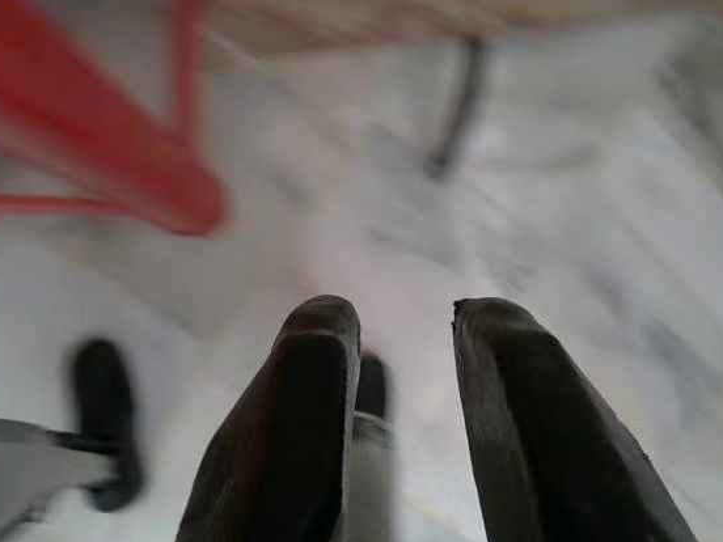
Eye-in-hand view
Q: How far is pixel x=367, y=202 away from pixel x=297, y=176?
[1] 44 millimeters
[2] 86 millimeters
A: [2]
Q: How far is pixel x=431, y=291 away from pixel x=197, y=368?
[1] 468 millimeters
[2] 283 millimeters
A: [2]
Q: How far is pixel x=491, y=234 away from pixel x=362, y=123?
[1] 199 millimeters
[2] 94 millimeters
A: [1]
Q: Tell me how far into the scene pixel x=367, y=202 sits, measured from the camera.
[1] 618 millimeters
[2] 288 millimeters
A: [1]
Q: Tell me the distance from the camera to pixel x=297, y=176.
[1] 65 millimeters
[2] 292 millimeters
[3] 620 millimeters
[4] 137 millimeters
A: [3]
Q: What's the depth to pixel x=570, y=242?
[1] 1232 millimeters
[2] 623 millimeters
[3] 315 millimeters
[4] 2438 millimeters
A: [2]
Q: the depth at pixel x=197, y=368?
[1] 330 millimeters
[2] 97 millimeters
[3] 179 millimeters
[4] 609 millimeters
A: [4]
